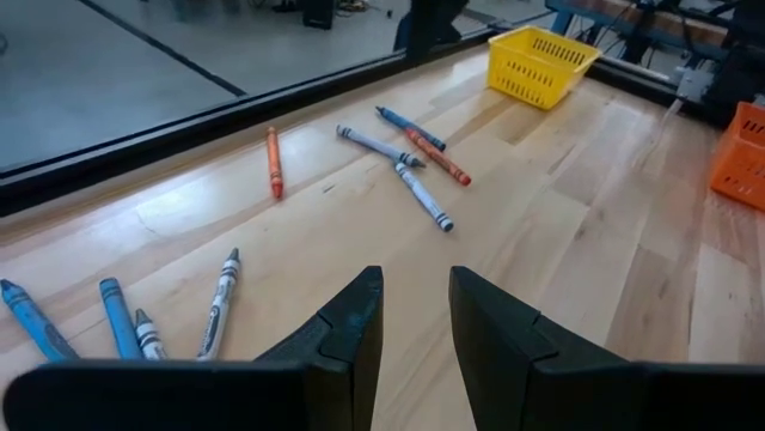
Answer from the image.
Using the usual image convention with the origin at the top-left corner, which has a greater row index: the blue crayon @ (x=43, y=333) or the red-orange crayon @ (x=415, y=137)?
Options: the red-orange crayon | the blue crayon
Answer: the blue crayon
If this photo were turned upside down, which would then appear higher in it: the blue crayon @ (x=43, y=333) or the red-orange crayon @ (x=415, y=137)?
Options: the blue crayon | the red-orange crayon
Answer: the blue crayon
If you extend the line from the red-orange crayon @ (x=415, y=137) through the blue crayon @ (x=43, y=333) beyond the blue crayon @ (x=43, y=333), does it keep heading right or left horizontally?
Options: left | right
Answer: left
